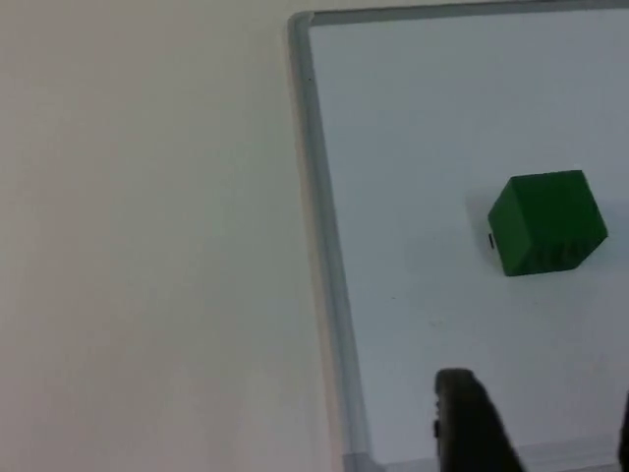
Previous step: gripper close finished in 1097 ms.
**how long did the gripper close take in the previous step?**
The gripper close took 1097 ms.

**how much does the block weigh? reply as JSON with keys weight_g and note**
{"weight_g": null, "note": "can't tell weight from a photo"}

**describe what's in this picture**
A green cube sits on a white board with a grey border, next to a plain pale surface, with dark gripper fingers showing at the bottom and right edges.

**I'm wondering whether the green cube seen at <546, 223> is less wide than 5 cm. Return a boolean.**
false

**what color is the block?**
The block is green.

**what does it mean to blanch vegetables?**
Boil briefly, then chill in ice water

